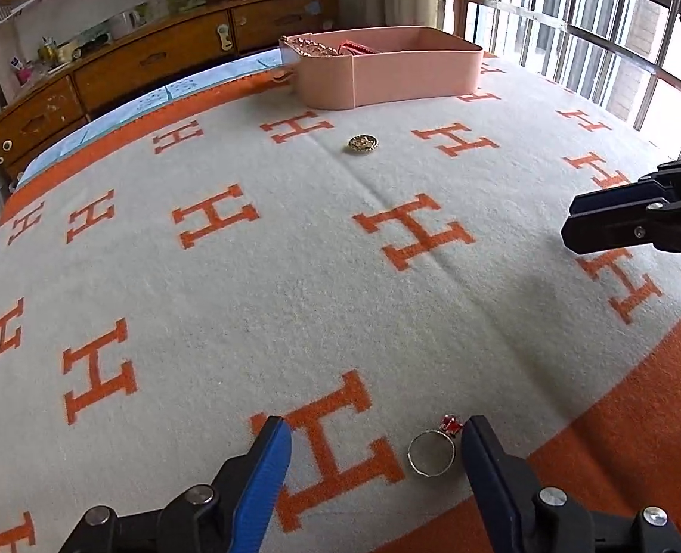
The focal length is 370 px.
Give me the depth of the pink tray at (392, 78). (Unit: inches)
11.0 in.
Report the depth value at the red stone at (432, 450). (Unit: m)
0.112 m.
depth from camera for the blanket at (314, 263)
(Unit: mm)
173 mm.
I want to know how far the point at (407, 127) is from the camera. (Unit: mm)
260 mm.
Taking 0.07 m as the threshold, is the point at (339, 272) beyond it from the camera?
Yes.
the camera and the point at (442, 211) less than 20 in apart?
Yes.
